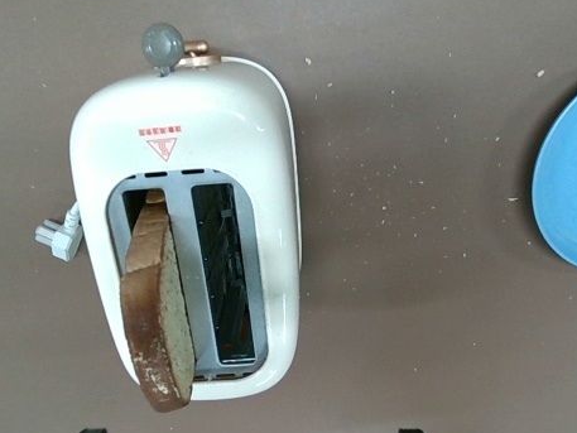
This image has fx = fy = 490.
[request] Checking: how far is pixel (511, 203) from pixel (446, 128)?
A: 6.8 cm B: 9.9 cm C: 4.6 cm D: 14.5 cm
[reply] B
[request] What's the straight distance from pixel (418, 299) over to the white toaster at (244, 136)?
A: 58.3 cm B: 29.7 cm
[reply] B
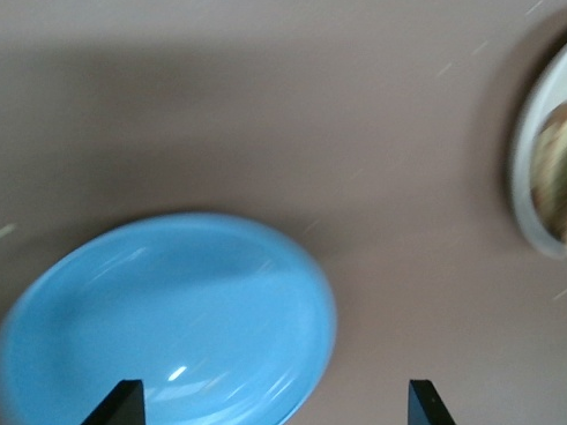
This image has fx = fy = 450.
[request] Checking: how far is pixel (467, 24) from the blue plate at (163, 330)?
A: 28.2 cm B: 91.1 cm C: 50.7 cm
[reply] A
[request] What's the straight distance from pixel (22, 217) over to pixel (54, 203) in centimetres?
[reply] 1.8 cm.
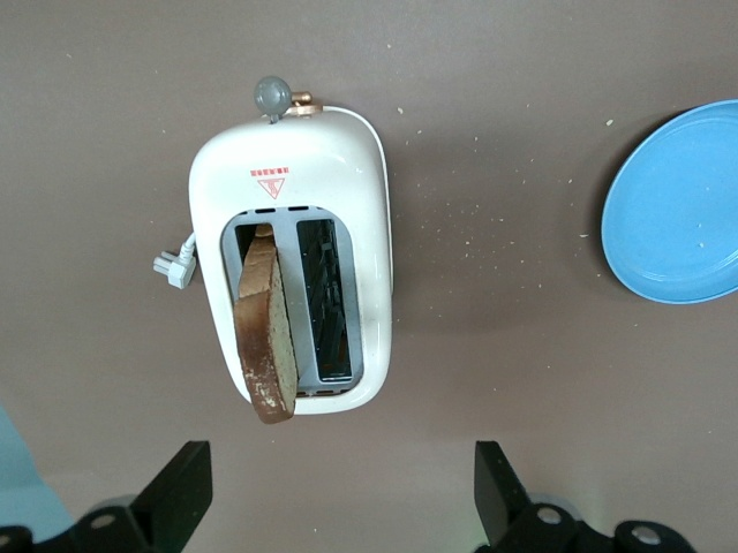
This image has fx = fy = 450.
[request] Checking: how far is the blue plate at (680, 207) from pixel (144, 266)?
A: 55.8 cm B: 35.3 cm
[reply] A
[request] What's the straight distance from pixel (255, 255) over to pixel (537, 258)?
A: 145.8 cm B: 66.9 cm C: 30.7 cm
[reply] C
